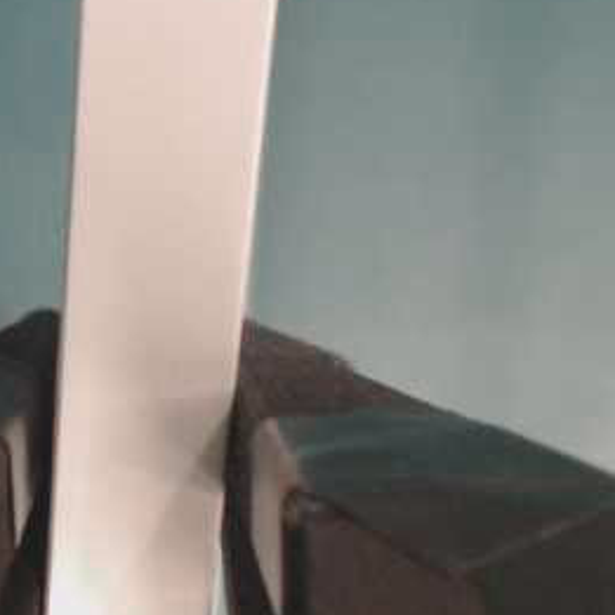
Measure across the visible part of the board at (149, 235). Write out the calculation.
Physical size ≈ 1.5 cm
Opposite edges: (68, 230), (250, 242)
Size in pixels = √((250 - 68)² + (242 - 230)²) = 182 px
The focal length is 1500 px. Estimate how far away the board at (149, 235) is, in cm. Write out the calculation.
Depth = focal length × physical size / size in pixels = 1500 × 1.5 / 182 = 12.4 cm
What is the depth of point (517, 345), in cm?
38.9
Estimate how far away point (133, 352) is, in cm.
12.7
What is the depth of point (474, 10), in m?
0.365
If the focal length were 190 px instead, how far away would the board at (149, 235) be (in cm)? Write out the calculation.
Depth = focal length × physical size / size in pixels = 190 × 1.5 / 182 = 1.6 cm
